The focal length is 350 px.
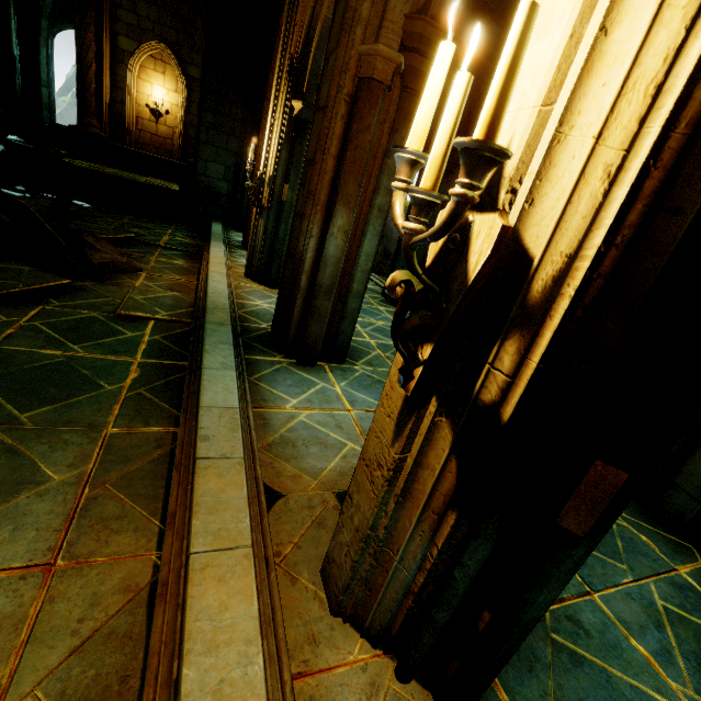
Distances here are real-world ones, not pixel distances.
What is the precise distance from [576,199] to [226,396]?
260cm

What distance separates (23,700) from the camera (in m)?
1.33

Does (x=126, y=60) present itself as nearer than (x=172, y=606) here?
No

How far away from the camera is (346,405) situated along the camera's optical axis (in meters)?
3.46

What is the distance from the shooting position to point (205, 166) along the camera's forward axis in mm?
10892

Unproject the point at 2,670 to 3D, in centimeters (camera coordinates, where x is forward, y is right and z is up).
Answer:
(140, -139, -128)

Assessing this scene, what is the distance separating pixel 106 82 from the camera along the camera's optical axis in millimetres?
13599

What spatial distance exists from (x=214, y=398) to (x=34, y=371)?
174 cm

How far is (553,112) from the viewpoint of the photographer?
2.95ft

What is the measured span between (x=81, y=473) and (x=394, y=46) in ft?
13.1

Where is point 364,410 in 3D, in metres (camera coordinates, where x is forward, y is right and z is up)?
(3.47, 0.14, -0.60)

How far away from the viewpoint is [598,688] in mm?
1715

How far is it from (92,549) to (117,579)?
265 mm

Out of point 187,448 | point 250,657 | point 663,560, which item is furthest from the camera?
point 663,560

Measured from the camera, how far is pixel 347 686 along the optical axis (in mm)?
1459

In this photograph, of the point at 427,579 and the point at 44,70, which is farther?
the point at 44,70

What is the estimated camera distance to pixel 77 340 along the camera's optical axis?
3690 mm

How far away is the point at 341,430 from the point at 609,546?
2211 millimetres

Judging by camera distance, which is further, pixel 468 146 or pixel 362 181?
pixel 362 181

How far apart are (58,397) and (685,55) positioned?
391 centimetres

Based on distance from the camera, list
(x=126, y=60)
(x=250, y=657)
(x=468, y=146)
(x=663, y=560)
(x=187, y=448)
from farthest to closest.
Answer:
(x=126, y=60)
(x=663, y=560)
(x=187, y=448)
(x=250, y=657)
(x=468, y=146)

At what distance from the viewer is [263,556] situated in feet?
5.92

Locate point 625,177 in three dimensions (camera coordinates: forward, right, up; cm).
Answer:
(87, 68, 43)
